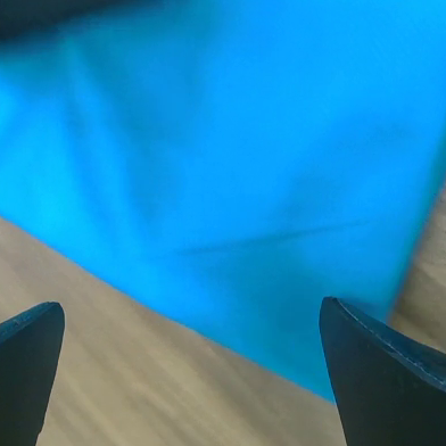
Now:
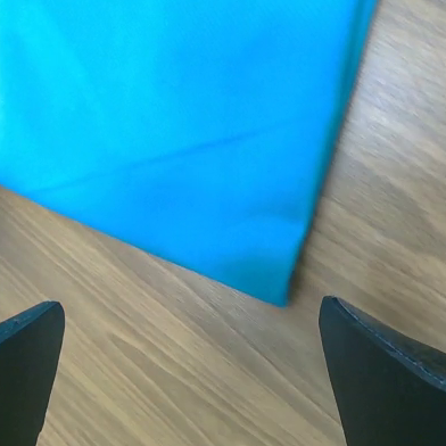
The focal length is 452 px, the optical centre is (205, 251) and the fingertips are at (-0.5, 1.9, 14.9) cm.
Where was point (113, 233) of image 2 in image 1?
[152, 305]
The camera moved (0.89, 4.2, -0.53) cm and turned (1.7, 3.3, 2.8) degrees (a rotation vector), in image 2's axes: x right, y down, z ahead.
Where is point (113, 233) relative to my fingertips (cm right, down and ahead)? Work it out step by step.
In image 1: (152, 305)
Lens distortion: small
With the camera's turn undone = (152, 305) rotated by (-1.7, -3.3, -2.8) degrees = (128, 322)
Parallax in y = 322 − 233 = 89 px
Pixels from centre = 322 − 251 = 71 px
Depth = (focal length × move down − pixels from centre × move ahead) ÷ parallax = (452 × 4.2 − 71 × (-0.53)) ÷ 89 = (1898.4 − (-37.63)) ÷ 89 = 1936.03 ÷ 89 = 21.8 cm
Right of the camera = (x − centre x) × depth ÷ focal length = (113 − 205) × 21.8 ÷ 452 = -4.4 cm
Down from the camera = (y − centre y) × depth ÷ focal length = (233 − 251) × 21.8 ÷ 452 = -0.9 cm
From the fingertips = (right, down, depth) − fingertips = (-4.4, -0.9, 21.8) − (-0.5, 1.9, 14.9) = (-3.9, -2.8, 6.9) cm
Between the fingers? no
